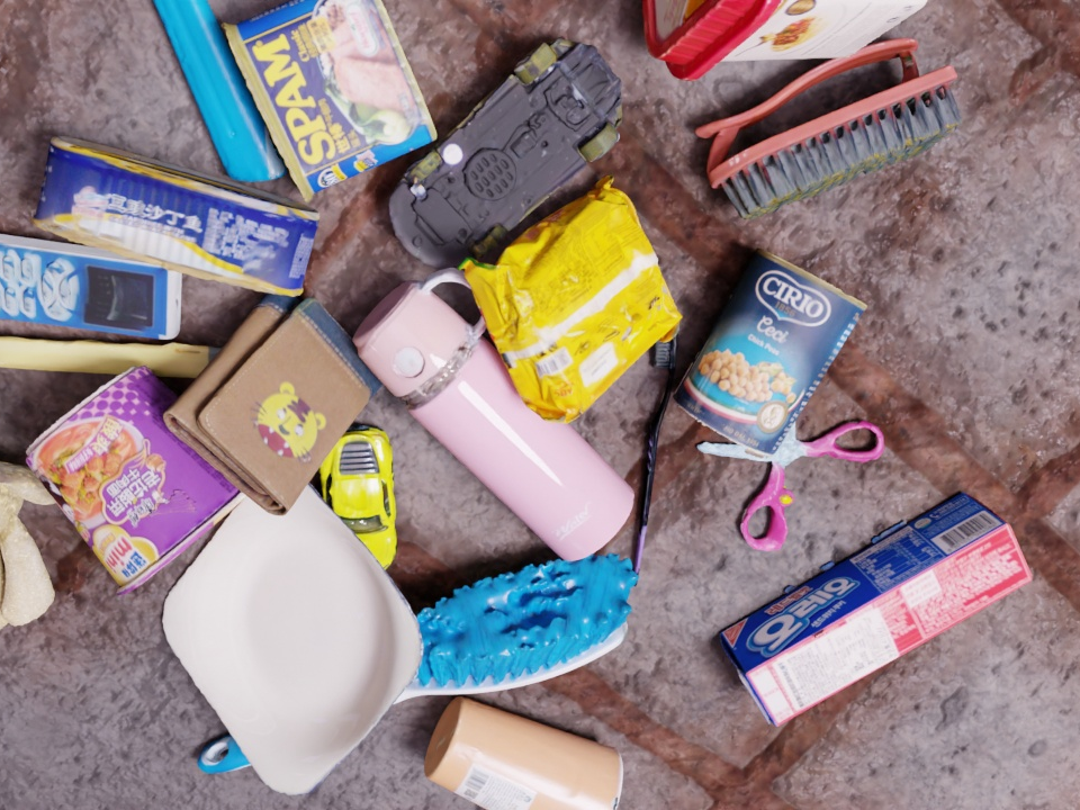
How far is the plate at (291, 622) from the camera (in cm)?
64.8
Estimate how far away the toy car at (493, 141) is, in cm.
60.1
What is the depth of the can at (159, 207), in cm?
57.3
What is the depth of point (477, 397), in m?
0.602
